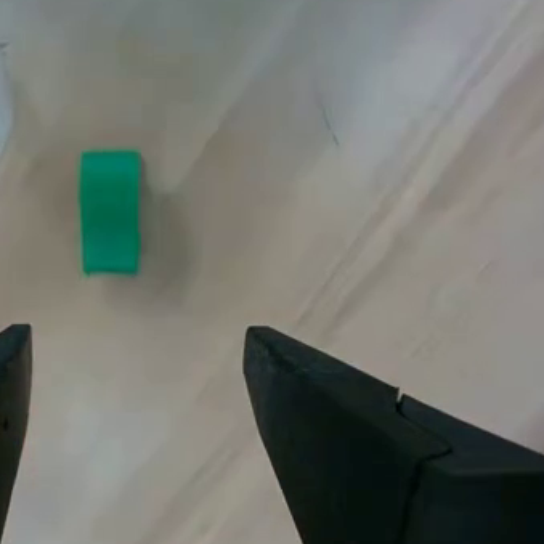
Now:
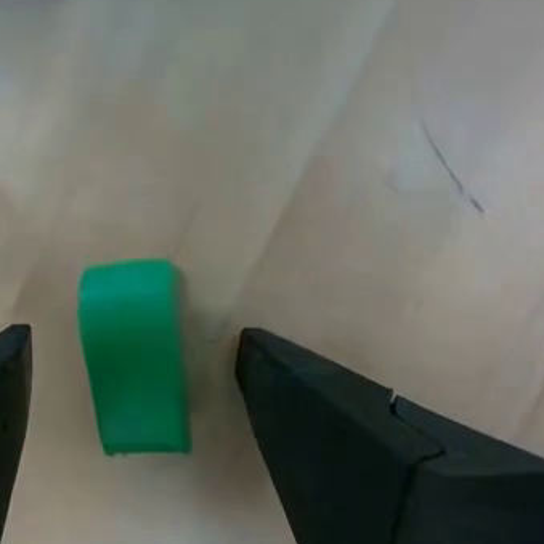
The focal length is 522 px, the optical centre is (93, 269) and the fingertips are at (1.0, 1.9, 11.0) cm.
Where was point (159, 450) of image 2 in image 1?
[120, 271]
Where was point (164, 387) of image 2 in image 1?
[127, 234]
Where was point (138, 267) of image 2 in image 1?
[121, 156]
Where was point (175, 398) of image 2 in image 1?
[134, 242]
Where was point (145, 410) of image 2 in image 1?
[117, 245]
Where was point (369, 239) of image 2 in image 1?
[271, 156]
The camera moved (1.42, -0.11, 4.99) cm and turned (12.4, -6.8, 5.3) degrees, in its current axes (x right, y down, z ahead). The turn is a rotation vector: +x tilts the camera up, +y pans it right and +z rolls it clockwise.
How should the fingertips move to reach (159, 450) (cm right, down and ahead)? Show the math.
Same point in image 1: (120, 271)
Lens distortion: small
Without the rotation = (120, 271) rotated by (-12.4, 6.8, -5.3) degrees = (190, 381)
Shift in y = 381 - 450 = -69 px
Pixels from centre = 381 - 269 = 112 px
Depth = (focal length * move down - pixels from centre * move ahead) / shift = (522 * (-0.11) - 112 * 4.99) / (-69) = (-57.42 - 558.88) / (-69) = -616.3 / (-69) = 8.9 cm
Right of the camera = (x - centre x) * depth / focal length = (159 - 93) * 8.9 / 522 = 1.1 cm
Down from the camera = (y - centre y) * depth / focal length = (450 - 269) * 8.9 / 522 = 3.1 cm
Offset = (right, down, depth) - fingertips = (1.1, 3.1, 8.9) - (1.0, 1.9, 11.0) = (0.1, 1.2, -2.1) cm
Between the fingers? yes
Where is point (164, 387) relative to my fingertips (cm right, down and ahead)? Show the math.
Same point in image 1: (127, 234)
Lens distortion: small
Without the rotation = (127, 234) rotated by (-12.4, 6.8, -5.3) degrees = (193, 342)
Shift in y = 342 - 387 = -45 px
Pixels from centre = 342 - 269 = 73 px
Depth = (focal length * move down - pixels from centre * move ahead) / shift = (522 * (-0.11) - 73 * 4.99) / (-45) = (-57.42 - 364.27) / (-45) = -421.69 / (-45) = 9.4 cm
Right of the camera = (x - centre x) * depth / focal length = (164 - 93) * 9.4 / 522 = 1.3 cm
Down from the camera = (y - centre y) * depth / focal length = (387 - 269) * 9.4 / 522 = 2.1 cm
Offset = (right, down, depth) - fingertips = (1.3, 2.1, 9.4) - (1.0, 1.9, 11.0) = (0.3, 0.2, -1.6) cm
Between the fingers? yes
